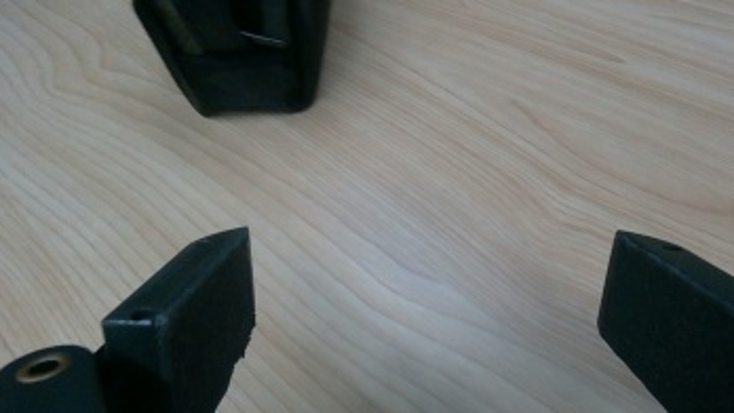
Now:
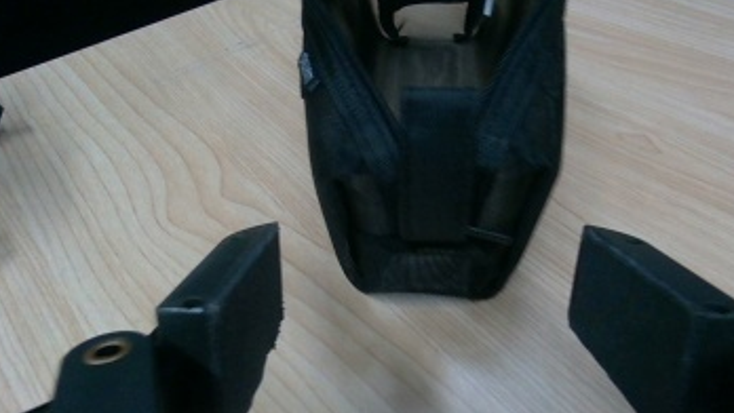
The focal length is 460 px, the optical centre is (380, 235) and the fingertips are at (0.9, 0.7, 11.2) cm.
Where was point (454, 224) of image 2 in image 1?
[225, 22]
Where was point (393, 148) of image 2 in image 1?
out of view
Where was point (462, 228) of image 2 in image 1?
[235, 29]
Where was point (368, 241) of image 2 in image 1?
[194, 64]
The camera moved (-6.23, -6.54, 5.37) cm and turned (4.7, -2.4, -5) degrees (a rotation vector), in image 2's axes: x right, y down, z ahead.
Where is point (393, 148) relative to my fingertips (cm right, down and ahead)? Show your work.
In image 1: out of view, so can't triangulate
Depth ≈ 12.7 cm
Right of the camera = (x - centre x) × depth / focal length = (393 - 380) × 12.7 / 460 = 0.4 cm
Down from the camera = (y - centre y) × depth / focal length = (148 - 235) × 12.7 / 460 = -2.4 cm
Offset = (right, down, depth) - fingertips = (0.4, -2.4, 12.7) - (0.9, 0.7, 11.2) = (-0.5, -3.1, 1.5) cm
Is that point where the fingertips would close? no
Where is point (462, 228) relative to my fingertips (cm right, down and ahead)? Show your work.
In image 1: (235, 29)
Lens distortion: small
Without the rotation = (235, 29) rotated by (-4.7, 2.4, 5) degrees = (276, 64)
Disparity in x = 276 - 462 = -186 px
Pixels from centre = 276 - 380 = -104 px
Depth = (focal length × move right - pixels from centre × move ahead) / disparity = (460 × (-6.23) - (-104) × 5.37) / (-186) = (-2865.8 - (-558.48)) / (-186) = -2307.32 / (-186) = 12.4 cm
Right of the camera = (x - centre x) × depth / focal length = (462 - 380) × 12.4 / 460 = 2.2 cm
Down from the camera = (y - centre y) × depth / focal length = (228 - 235) × 12.4 / 460 = -0.2 cm
Offset = (right, down, depth) - fingertips = (2.2, -0.2, 12.4) - (0.9, 0.7, 11.2) = (1.3, -0.9, 1.2) cm
Is that point where the fingertips would close? maybe
